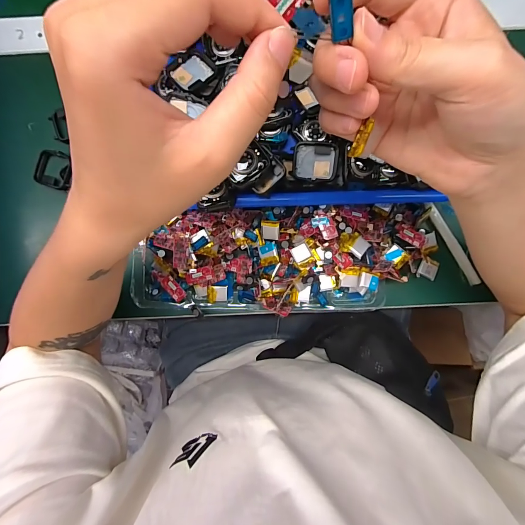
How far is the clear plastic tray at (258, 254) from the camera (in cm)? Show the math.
Edge pixels: (131, 267), (385, 261)
True span ≈ 25.8 cm
Span in pixels = √((385 − 131)² + (267 − 261)²) = 254 px
Focal length ≈ 310 px
Depth = focal length × true span ÷ span in pixels = 310 × 25.8 ÷ 254 = 31.5 cm
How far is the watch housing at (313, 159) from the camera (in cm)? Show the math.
Edge pixels: (293, 161), (338, 161)
True span ≈ 4.4 cm
Span in pixels = 338 − 293 = 45 px
Depth = focal length × true span ÷ span in pixels = 310 × 4.4 ÷ 45 = 30.3 cm
